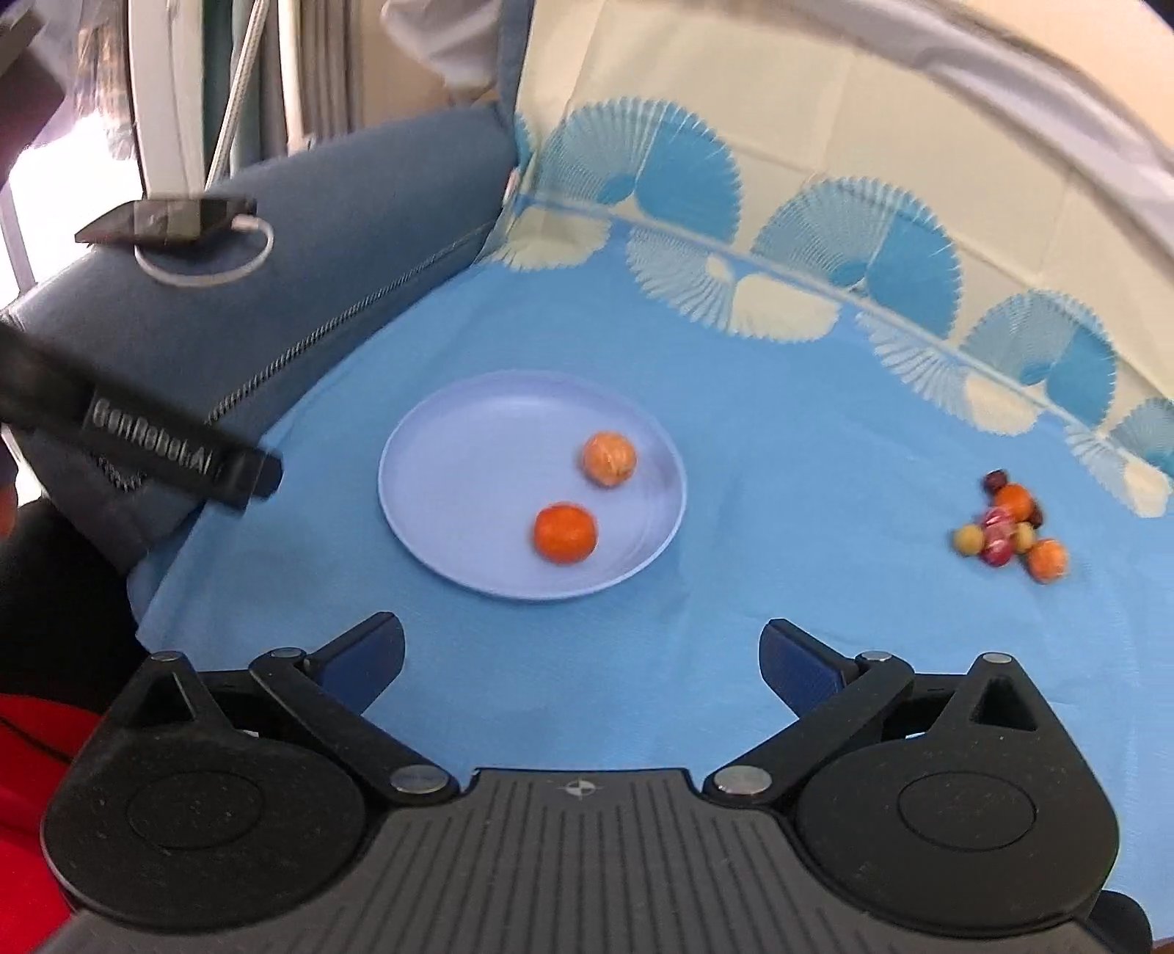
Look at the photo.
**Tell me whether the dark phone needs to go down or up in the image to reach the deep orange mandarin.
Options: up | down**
down

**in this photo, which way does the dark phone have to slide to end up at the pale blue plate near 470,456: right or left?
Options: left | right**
right

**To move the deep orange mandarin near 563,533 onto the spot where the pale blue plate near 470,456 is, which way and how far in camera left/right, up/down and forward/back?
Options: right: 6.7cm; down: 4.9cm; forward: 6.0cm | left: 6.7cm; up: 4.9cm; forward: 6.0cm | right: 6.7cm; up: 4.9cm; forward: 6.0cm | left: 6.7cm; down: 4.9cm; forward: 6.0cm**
left: 6.7cm; up: 4.9cm; forward: 6.0cm

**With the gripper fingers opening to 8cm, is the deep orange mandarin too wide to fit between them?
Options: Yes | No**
No

